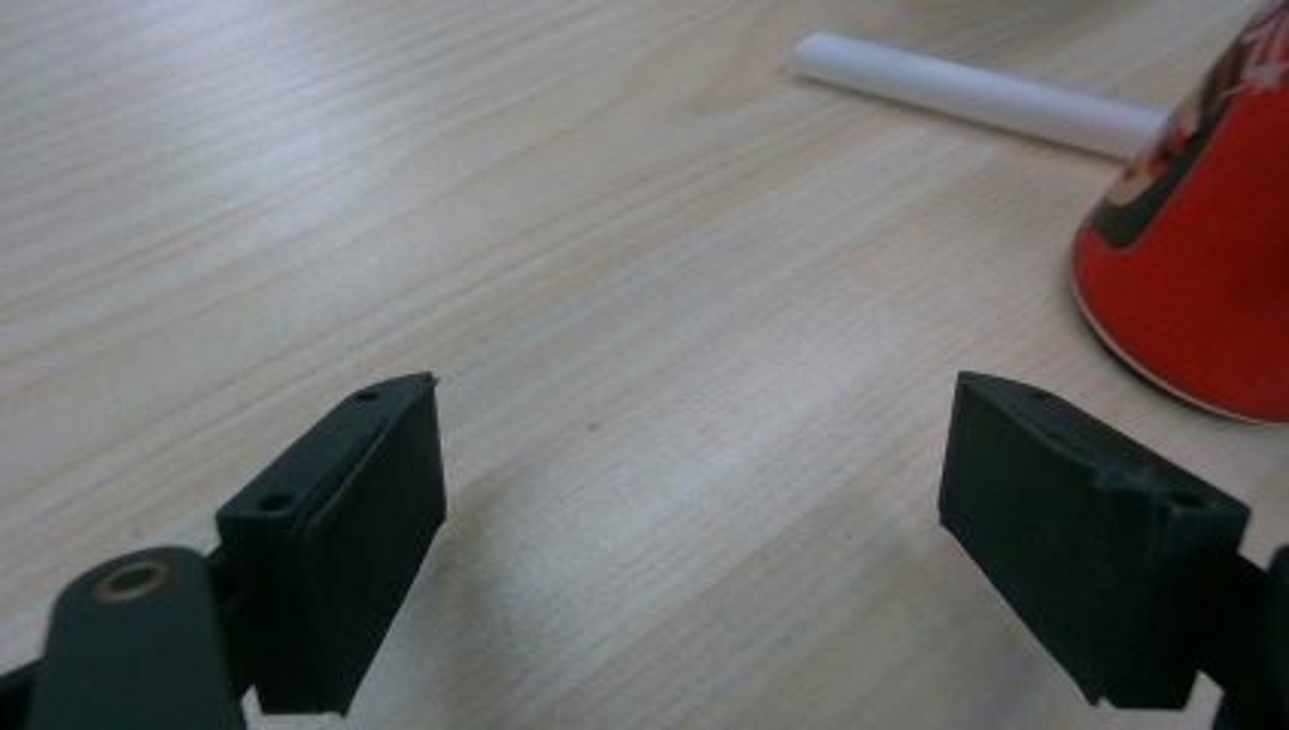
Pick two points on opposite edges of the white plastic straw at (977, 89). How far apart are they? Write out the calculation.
Actual size ≈ 1.1 cm
Opposite edges: (970, 119), (982, 72)
Apparent size = √((982 - 970)² + (119 - 72)²) = 49 px
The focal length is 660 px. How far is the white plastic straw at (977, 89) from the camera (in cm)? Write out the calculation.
Distance = focal length · actual size / apparent size = 660 · 1.1 / 49 = 14.8 cm
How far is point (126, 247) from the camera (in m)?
0.138
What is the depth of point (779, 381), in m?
0.125
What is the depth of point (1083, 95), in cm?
15.7
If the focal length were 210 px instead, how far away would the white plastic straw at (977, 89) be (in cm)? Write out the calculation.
Distance = focal length · actual size / apparent size = 210 · 1.1 / 49 = 4.7 cm
